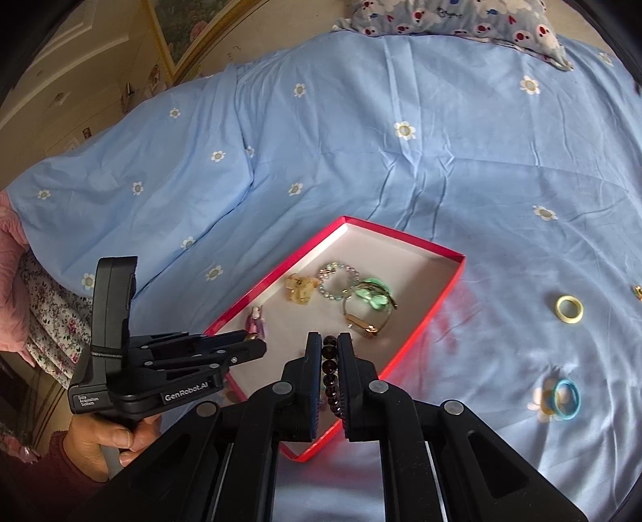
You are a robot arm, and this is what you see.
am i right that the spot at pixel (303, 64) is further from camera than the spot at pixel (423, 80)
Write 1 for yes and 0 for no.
1
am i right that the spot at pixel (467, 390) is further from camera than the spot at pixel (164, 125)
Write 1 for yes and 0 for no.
0
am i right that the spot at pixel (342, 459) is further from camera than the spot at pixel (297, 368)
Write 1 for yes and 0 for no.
1
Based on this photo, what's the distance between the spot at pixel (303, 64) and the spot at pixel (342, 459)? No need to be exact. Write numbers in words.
Eighty-one centimetres.
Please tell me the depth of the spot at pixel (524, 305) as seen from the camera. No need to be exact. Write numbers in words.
Twenty-one centimetres.
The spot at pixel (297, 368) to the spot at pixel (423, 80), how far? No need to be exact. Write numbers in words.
Fifty-nine centimetres.
